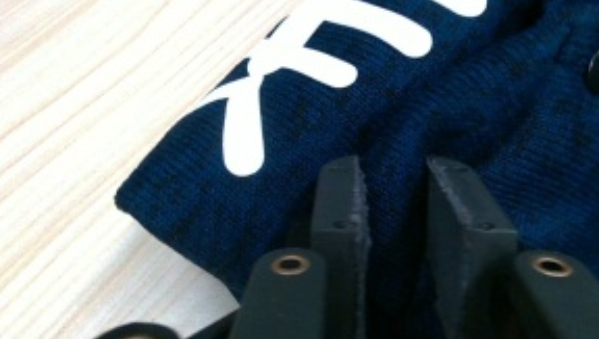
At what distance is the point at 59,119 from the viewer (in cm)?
19.6

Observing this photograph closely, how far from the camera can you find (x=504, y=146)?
0.104 meters

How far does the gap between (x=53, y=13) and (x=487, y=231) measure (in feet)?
0.771

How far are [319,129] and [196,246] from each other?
0.038m

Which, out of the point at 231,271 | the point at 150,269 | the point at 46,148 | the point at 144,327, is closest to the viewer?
the point at 144,327

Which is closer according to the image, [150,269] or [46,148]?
[150,269]

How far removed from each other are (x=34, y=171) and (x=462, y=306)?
0.170 m

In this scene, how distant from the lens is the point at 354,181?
0.300 ft

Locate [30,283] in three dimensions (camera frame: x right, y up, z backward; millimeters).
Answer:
(-88, -38, -161)

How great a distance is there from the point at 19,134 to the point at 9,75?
35 millimetres

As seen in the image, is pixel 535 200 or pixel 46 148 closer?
pixel 535 200

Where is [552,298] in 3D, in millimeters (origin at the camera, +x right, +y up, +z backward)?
(34, -18, -58)

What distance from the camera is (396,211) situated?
0.098m

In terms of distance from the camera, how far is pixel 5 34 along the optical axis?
0.747 feet

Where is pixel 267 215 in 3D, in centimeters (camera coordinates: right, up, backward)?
(-0.7, -1.0, -10.1)

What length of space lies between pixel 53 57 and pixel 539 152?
0.207 m

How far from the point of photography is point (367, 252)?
0.092 meters

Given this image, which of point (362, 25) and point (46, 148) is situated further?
point (46, 148)

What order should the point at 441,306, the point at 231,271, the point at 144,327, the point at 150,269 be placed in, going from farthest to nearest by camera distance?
the point at 150,269, the point at 231,271, the point at 441,306, the point at 144,327

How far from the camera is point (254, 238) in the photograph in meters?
0.101

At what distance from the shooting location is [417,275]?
9.7 cm

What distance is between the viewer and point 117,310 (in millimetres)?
152

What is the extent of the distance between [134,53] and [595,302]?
203 mm
